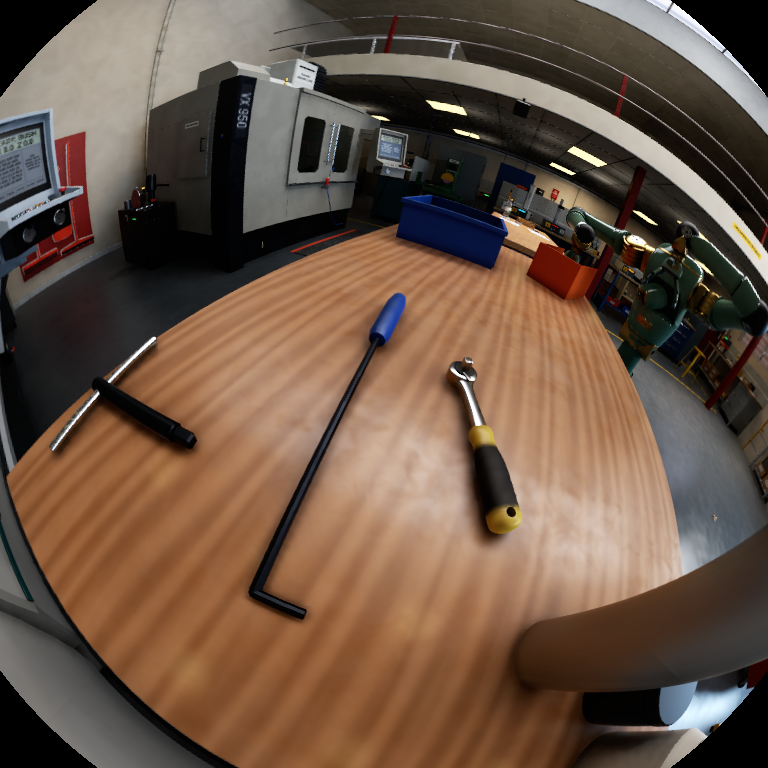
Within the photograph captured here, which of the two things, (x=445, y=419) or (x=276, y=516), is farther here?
(x=445, y=419)

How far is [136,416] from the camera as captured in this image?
0.189 m

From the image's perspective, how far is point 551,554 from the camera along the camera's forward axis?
0.620ft

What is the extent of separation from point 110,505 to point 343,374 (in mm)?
258

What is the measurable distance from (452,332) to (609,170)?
5.478 m

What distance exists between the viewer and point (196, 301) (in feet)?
6.286

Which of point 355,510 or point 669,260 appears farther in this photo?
point 669,260

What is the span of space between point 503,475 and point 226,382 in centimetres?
27.0

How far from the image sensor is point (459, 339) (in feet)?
1.308

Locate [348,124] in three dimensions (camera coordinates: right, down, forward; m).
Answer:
(-0.438, -3.204, 2.530)

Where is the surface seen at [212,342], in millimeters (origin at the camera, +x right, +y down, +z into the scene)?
(-200, -49, 295)

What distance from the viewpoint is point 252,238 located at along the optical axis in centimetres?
244.1

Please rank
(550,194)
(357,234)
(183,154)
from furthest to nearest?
1. (550,194)
2. (357,234)
3. (183,154)

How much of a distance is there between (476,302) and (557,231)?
16.367 ft

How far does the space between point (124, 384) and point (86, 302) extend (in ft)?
10.145

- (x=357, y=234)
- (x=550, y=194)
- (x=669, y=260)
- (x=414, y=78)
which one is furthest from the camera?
(x=550, y=194)

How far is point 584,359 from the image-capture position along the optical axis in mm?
461

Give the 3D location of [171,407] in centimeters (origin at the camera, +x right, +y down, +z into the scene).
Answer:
(-20.0, 2.2, 22.1)

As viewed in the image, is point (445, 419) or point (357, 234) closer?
point (445, 419)

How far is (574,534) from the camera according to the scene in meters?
0.204

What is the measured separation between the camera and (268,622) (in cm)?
12.6

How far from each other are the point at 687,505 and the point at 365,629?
9.803 ft

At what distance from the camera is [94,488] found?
0.141 meters
